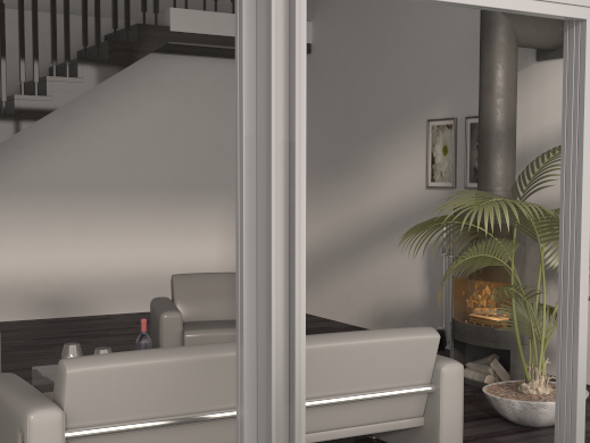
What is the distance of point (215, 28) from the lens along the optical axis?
9.88 meters

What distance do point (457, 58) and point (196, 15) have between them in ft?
9.33

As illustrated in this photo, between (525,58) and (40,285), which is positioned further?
(40,285)

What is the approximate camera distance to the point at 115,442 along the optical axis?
4207 millimetres

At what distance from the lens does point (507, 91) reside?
6761mm

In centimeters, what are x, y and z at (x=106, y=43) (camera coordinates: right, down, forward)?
(-170, -161, 945)

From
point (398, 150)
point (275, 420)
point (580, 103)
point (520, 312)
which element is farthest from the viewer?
point (398, 150)

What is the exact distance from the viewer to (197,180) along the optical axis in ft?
35.8

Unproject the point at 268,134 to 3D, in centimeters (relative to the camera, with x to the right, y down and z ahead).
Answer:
(-9, -32, 379)

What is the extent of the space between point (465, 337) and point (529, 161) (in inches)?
57.2

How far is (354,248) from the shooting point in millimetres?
9683

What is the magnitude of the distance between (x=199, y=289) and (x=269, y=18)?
3.92 meters

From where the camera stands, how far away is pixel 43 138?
10.2 metres

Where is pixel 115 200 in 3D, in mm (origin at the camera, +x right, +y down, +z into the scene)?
(-1821, -209, 10530)

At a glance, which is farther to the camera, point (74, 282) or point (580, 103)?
point (74, 282)

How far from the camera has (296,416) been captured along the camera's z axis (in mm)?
3867

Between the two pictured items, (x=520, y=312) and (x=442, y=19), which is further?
(x=442, y=19)

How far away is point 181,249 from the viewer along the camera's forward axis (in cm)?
1088

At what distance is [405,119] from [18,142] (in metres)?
3.83

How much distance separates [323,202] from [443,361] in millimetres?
5427

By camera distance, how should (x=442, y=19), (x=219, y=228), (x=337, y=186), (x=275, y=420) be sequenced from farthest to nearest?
(x=219, y=228) > (x=337, y=186) > (x=442, y=19) > (x=275, y=420)

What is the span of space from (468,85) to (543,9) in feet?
11.9

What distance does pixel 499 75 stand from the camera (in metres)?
6.75
